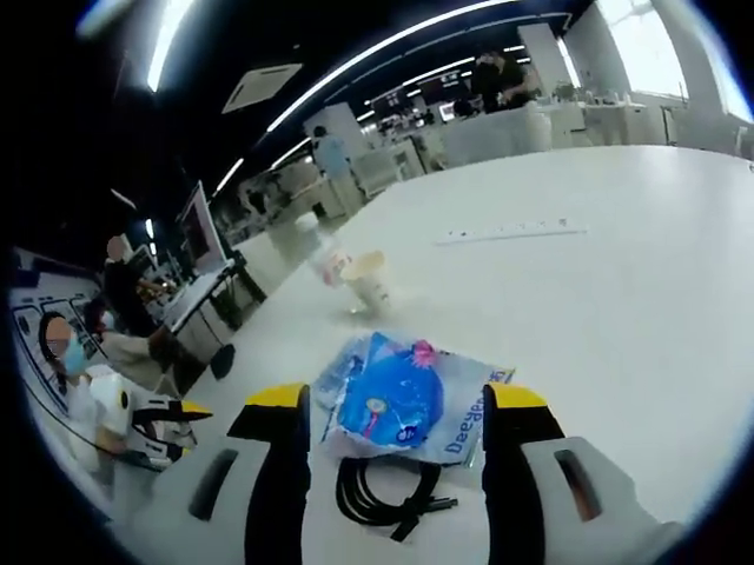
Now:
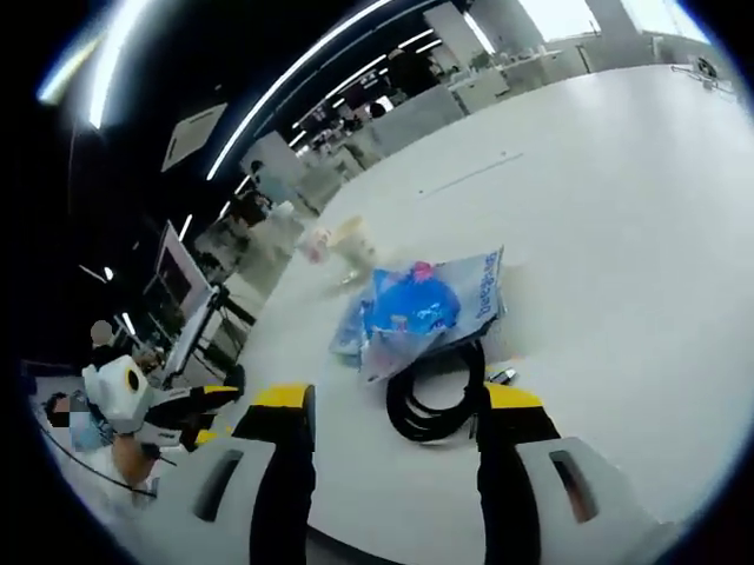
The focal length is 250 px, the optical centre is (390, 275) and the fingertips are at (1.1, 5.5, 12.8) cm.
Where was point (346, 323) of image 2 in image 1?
[333, 369]
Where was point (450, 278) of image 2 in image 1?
[449, 373]
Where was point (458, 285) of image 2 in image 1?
[452, 389]
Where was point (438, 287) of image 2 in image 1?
[432, 382]
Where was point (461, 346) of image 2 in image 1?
[421, 462]
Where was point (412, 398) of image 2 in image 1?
[364, 481]
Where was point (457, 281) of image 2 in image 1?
[454, 383]
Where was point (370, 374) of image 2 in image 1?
[329, 448]
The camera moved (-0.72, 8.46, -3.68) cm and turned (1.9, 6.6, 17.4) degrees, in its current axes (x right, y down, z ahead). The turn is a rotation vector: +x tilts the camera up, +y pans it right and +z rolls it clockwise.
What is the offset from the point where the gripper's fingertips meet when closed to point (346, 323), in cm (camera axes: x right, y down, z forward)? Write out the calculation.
Match in image 1: (333, 369)
Lens distortion: too large to triangulate
Estimated depth ~ 31.5 cm
Right of the camera = (x - centre x) * depth / focal length = (346 - 390) * 31.5 / 250 = -5.5 cm
Down from the camera = (y - centre y) * depth / focal length = (323 - 275) * 31.5 / 250 = 6.0 cm
From the fingertips = (right, down, depth) - fingertips = (-5.5, 6.0, 31.5) - (1.1, 5.5, 12.8) = (-6.6, 0.5, 18.7) cm
Between the fingers? no
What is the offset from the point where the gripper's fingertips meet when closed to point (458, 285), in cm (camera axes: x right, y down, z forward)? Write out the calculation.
Match in image 1: (452, 389)
Lens distortion: too large to triangulate
Estimated depth ~ 24.7 cm
Right of the camera ~ 6.9 cm
Down from the camera ~ 1.0 cm
From the fingertips = (right, down, depth) - fingertips = (6.9, 1.0, 24.7) - (1.1, 5.5, 12.8) = (5.8, -4.5, 11.9) cm
Between the fingers? no
